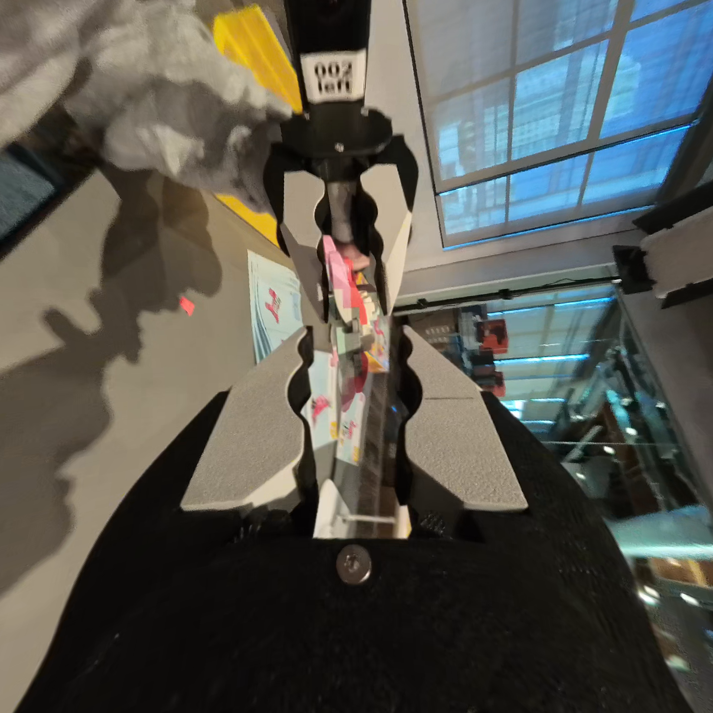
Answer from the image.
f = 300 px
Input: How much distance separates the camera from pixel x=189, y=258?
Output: 36.9 centimeters.
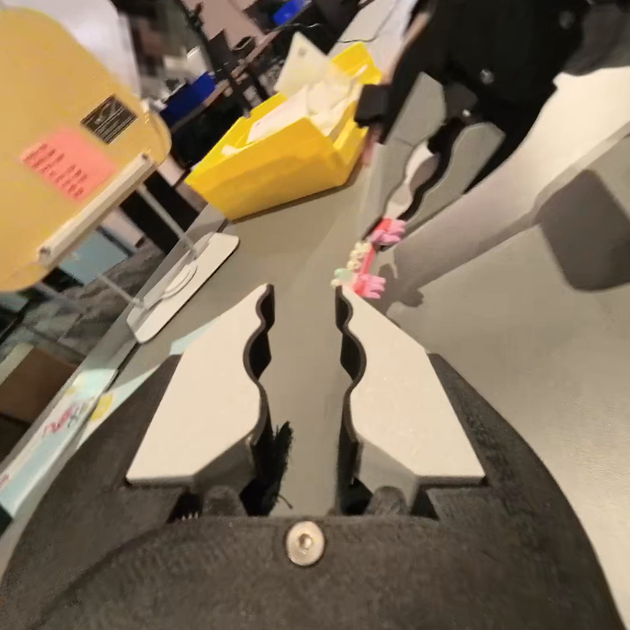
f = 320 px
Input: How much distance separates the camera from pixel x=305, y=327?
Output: 31.1 centimeters.
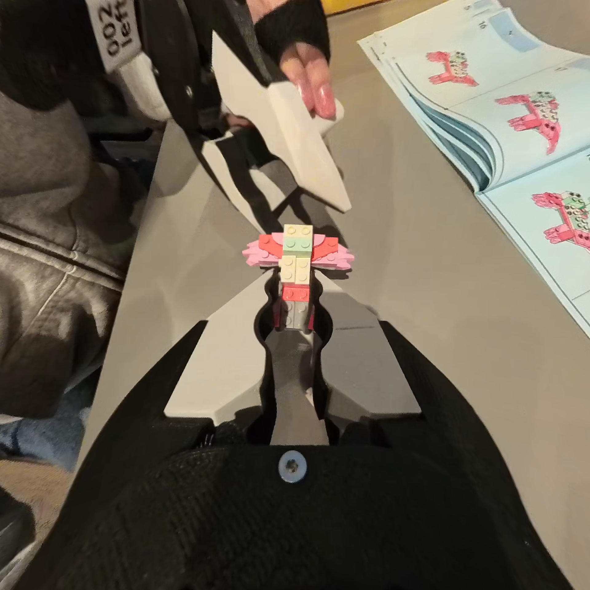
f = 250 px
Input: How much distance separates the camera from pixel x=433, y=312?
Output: 18.0 centimeters.
